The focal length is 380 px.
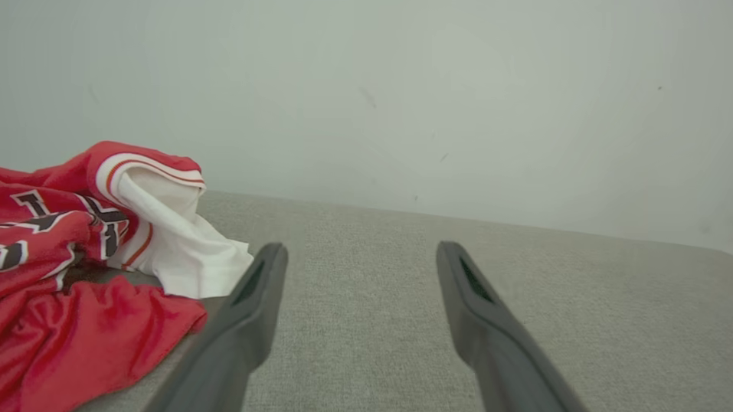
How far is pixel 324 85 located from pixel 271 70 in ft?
0.279

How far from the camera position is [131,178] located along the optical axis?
206mm

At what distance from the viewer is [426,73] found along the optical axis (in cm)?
63.0

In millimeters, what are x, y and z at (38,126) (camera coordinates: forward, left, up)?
(566, 519, 127)

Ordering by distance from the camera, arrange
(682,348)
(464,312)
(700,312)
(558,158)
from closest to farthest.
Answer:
(464,312) → (682,348) → (700,312) → (558,158)

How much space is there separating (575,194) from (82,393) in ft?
2.784

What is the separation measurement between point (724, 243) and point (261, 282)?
1.237 meters

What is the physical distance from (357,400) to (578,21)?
69.7 cm

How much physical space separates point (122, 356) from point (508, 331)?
18.4 centimetres

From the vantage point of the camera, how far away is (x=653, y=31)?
2.169ft

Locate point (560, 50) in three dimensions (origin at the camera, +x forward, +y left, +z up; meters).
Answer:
(0.651, -0.328, 0.262)

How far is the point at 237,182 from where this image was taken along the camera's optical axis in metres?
0.656

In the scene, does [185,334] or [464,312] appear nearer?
[464,312]

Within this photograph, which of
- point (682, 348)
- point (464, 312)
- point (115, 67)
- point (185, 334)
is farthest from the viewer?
point (115, 67)

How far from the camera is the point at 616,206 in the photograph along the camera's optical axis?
0.817 m

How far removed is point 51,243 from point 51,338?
0.150ft

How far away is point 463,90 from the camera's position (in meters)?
0.652

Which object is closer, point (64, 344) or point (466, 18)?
point (64, 344)

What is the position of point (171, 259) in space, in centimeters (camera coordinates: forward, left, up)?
(22.3, 11.9, -3.3)

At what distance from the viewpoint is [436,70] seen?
0.630m

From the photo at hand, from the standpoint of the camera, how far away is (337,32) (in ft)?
1.910

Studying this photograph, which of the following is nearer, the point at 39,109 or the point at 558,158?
the point at 39,109

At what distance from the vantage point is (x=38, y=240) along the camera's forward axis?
166 mm
